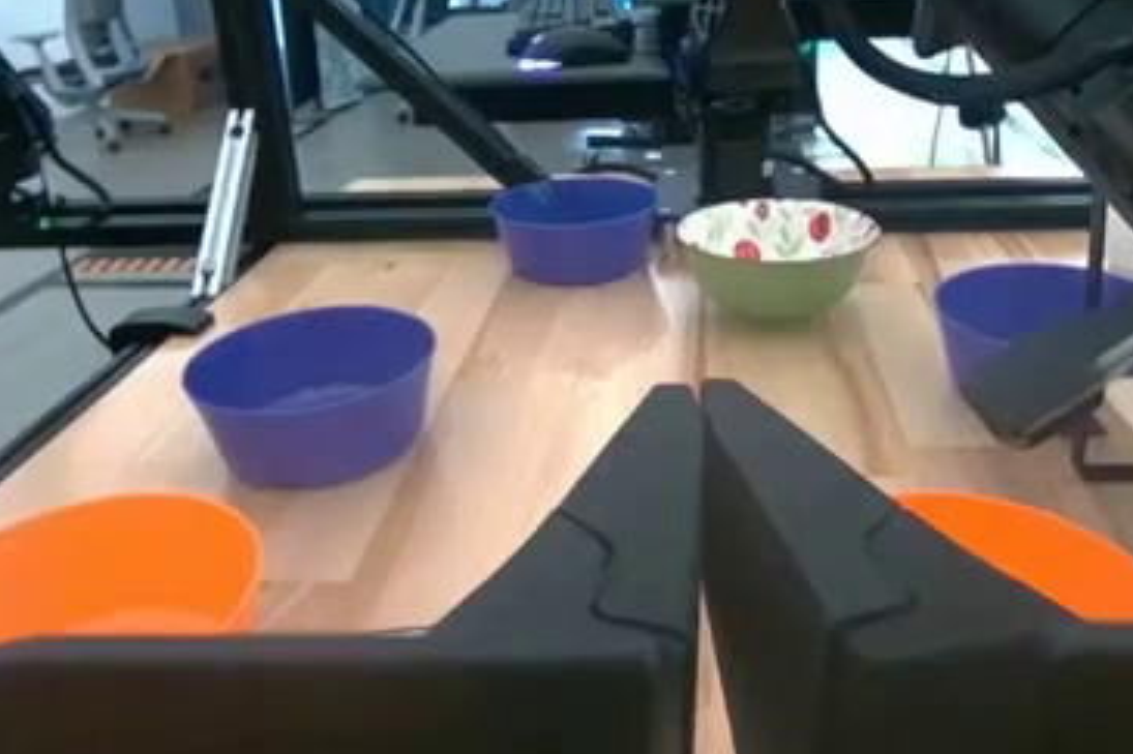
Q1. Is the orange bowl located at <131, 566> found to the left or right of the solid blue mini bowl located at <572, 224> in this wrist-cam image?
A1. Left

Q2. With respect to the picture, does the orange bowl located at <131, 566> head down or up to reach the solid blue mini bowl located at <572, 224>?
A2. Up

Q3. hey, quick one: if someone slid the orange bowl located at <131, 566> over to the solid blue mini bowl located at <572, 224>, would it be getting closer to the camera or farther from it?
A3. Farther

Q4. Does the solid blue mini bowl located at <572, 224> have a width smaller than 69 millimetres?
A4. No

